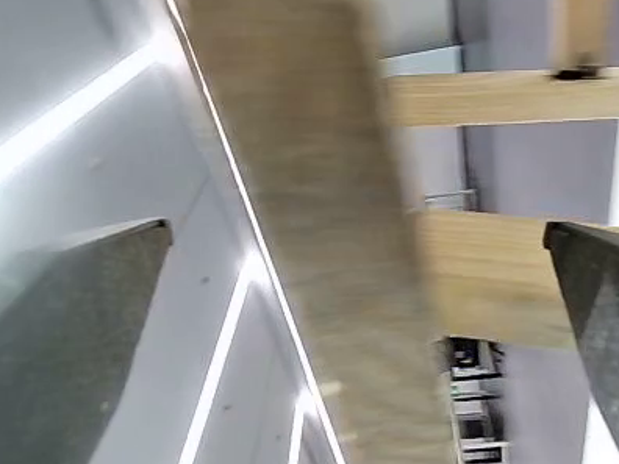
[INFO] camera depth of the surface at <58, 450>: 2.8 inches.
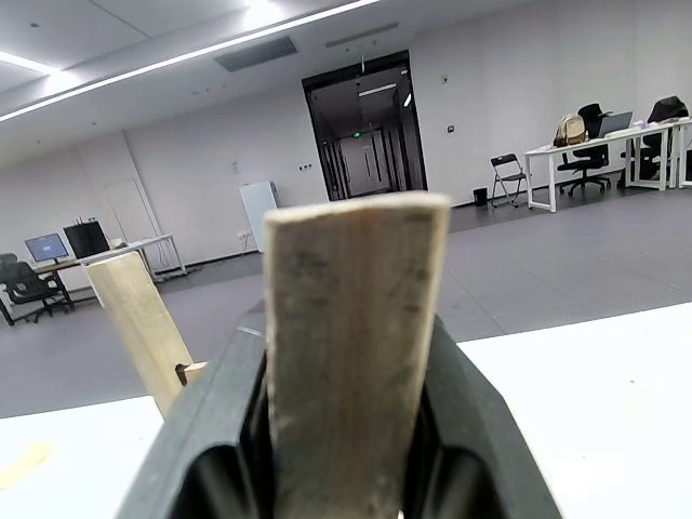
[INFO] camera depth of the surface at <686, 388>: 10.9 inches.
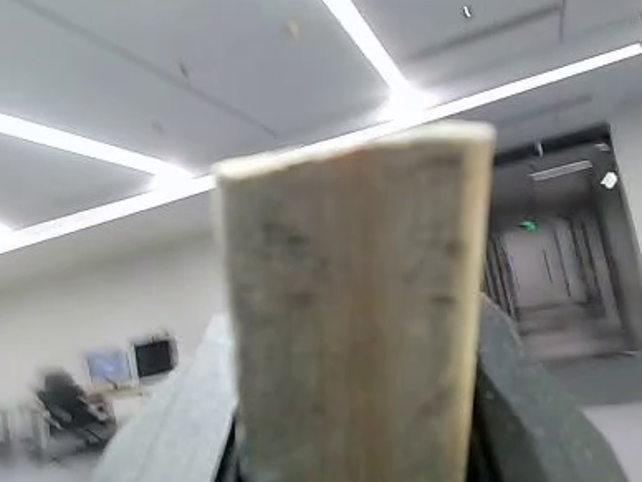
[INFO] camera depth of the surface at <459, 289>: 2.2 inches.
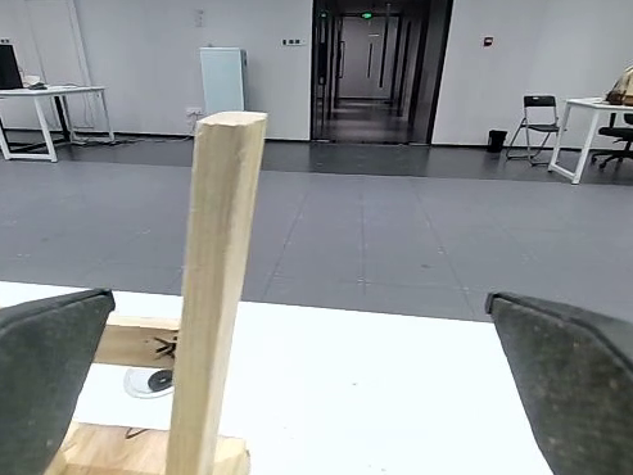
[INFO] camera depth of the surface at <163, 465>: 9.1 inches.
